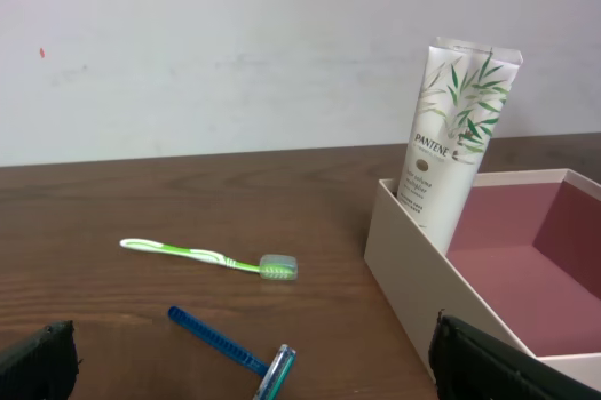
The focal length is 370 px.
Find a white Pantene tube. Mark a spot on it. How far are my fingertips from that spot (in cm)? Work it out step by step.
Where the fingertips would meet: at (242, 337), depth ~ 9.5 cm
White Pantene tube: at (471, 69), depth ~ 25.3 cm
Ahead = object depth - fingertip depth = 25.3 - 9.5 = 15.8 cm
Right of the fingertips ~ 15.5 cm
Down from the fingertips ~ -12.8 cm
Distance = sqrt(ahead**2 + right**2 + down**2) = sqrt(15.8**2 + 15.5**2 + (-12.8)**2) = 25.6 cm
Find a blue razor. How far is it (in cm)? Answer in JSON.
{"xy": [273, 373], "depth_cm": 25.8}
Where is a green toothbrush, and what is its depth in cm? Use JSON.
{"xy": [278, 266], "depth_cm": 35.5}
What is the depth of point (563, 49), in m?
0.599
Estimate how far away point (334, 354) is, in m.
0.286
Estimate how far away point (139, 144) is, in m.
0.593
